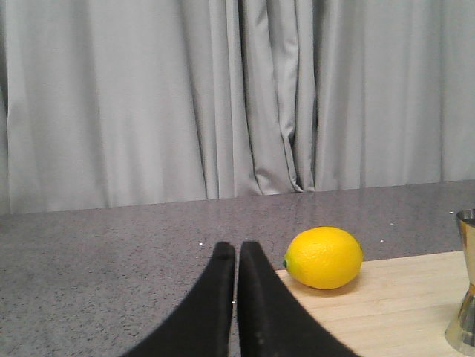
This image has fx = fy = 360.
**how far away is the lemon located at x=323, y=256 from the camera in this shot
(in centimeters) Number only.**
38.1

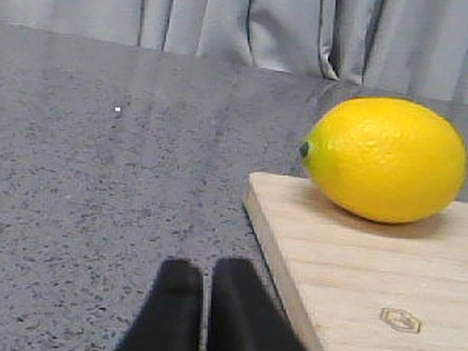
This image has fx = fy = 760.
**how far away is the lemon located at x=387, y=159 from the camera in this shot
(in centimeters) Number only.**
36.9

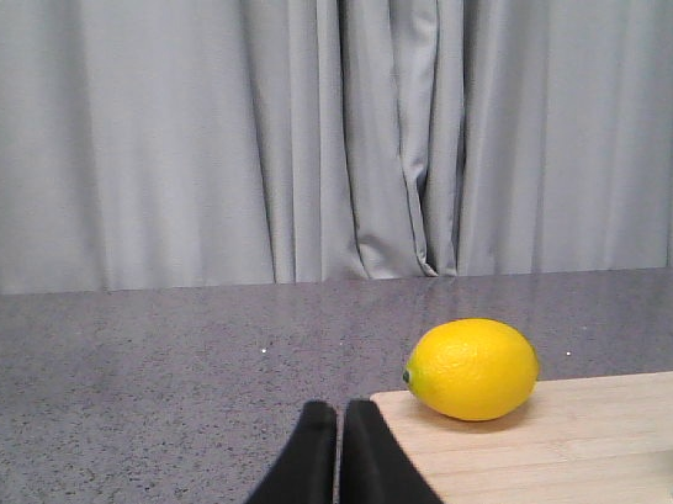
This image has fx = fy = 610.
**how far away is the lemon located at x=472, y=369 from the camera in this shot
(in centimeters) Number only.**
37.0

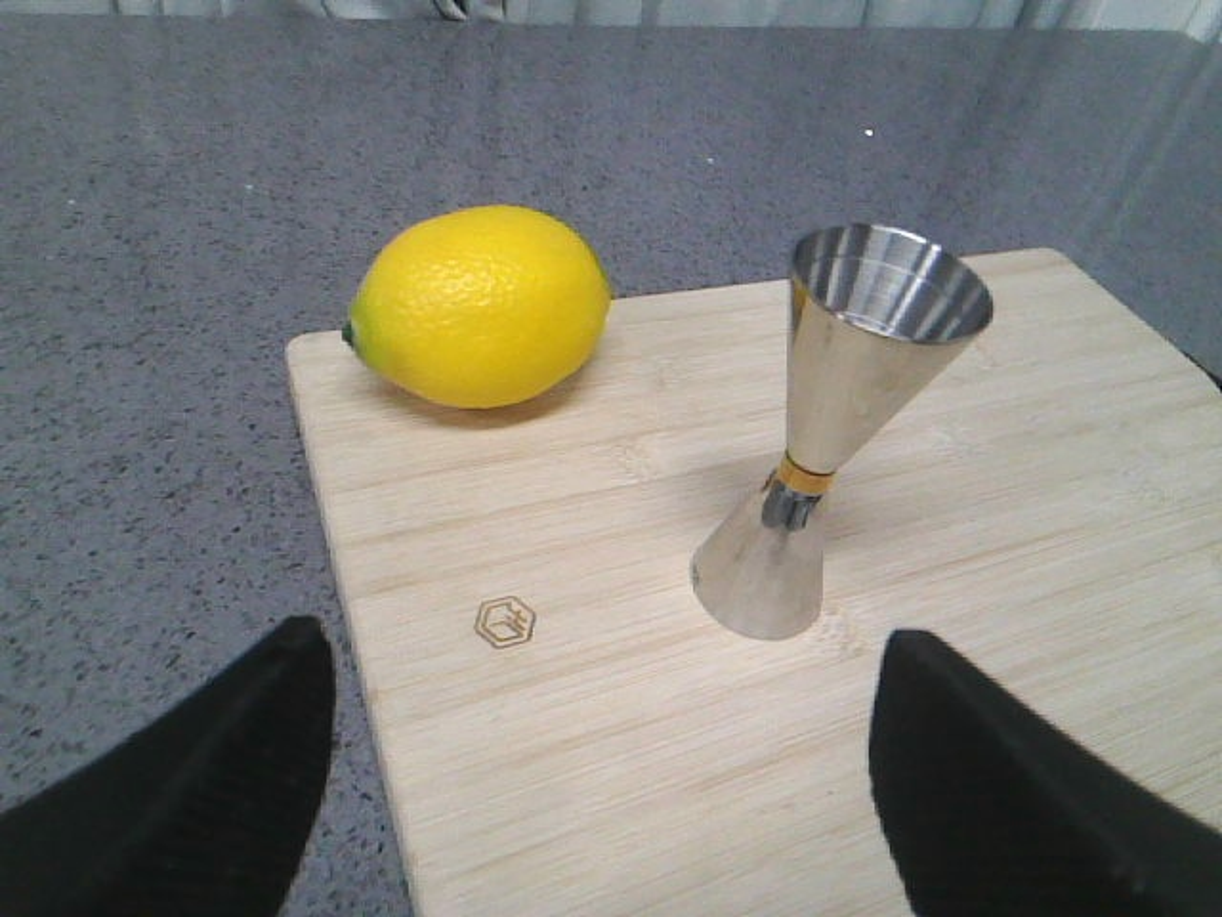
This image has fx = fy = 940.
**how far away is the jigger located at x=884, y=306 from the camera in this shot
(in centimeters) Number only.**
22.9

